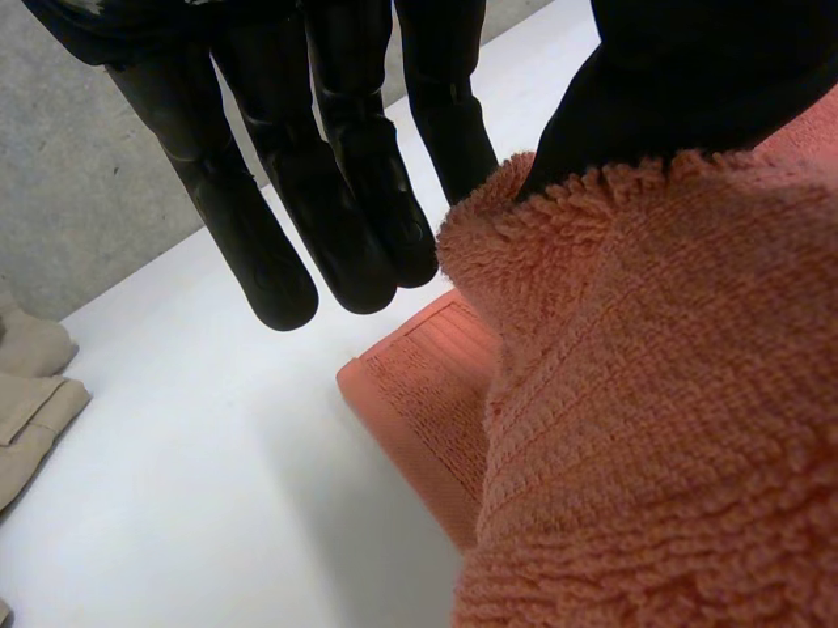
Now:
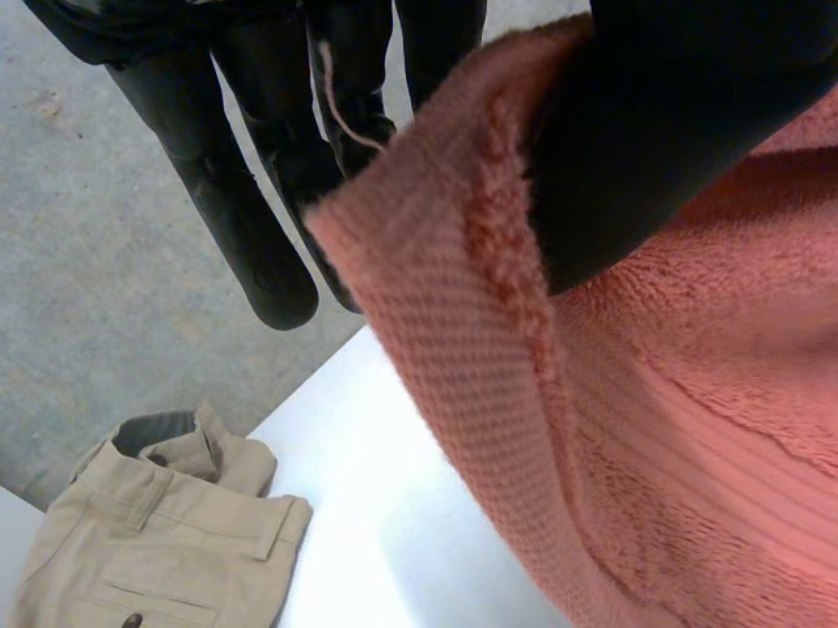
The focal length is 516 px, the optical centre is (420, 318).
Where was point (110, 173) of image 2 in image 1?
out of view
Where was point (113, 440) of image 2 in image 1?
out of view
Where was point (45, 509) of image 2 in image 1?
out of view
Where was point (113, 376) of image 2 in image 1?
out of view
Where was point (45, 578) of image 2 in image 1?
out of view
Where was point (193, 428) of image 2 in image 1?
out of view
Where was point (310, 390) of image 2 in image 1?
[140, 279]
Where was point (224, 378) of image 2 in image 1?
[31, 250]
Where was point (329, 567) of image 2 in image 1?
[87, 456]
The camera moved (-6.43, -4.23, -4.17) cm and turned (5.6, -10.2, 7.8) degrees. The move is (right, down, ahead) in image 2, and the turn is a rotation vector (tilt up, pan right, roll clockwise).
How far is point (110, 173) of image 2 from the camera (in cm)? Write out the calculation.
Same point in image 1: out of view, so can't triangulate
Depth ≈ 55.3 cm
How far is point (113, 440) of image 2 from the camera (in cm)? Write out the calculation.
Same point in image 1: out of view, so can't triangulate
Depth ≈ 43.2 cm
